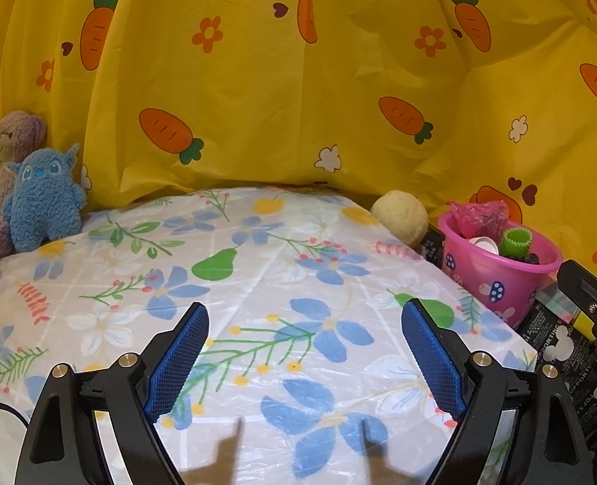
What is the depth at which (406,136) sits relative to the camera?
633 millimetres

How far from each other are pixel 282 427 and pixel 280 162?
48.4 centimetres

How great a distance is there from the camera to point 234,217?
1.682 feet

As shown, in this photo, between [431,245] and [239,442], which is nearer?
[239,442]

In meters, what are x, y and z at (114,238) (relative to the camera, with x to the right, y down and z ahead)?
(-0.327, -0.004, 0.402)

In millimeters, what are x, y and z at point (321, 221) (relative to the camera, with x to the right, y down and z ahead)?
(42, -39, 498)

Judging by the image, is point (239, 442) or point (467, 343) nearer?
point (239, 442)

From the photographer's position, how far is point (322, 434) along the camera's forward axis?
17.6 centimetres

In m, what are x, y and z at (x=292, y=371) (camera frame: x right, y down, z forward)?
(-0.007, 0.120, 0.232)

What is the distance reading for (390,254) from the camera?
0.433 meters

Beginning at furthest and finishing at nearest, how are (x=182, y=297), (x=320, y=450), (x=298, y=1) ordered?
(x=298, y=1)
(x=182, y=297)
(x=320, y=450)

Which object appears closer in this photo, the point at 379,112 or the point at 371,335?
the point at 371,335

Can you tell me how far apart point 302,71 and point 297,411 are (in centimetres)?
50.4

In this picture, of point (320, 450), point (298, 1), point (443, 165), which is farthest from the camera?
point (443, 165)

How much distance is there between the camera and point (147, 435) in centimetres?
4.4

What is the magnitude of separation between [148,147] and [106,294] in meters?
0.351

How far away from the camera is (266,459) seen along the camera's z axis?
15.3 centimetres

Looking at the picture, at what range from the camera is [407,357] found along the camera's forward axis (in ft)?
0.815

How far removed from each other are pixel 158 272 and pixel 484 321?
45.4 cm

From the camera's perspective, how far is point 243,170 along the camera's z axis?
56.3 centimetres

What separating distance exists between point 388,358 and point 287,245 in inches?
9.70

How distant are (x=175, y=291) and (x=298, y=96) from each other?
1.286ft

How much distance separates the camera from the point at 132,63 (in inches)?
14.39
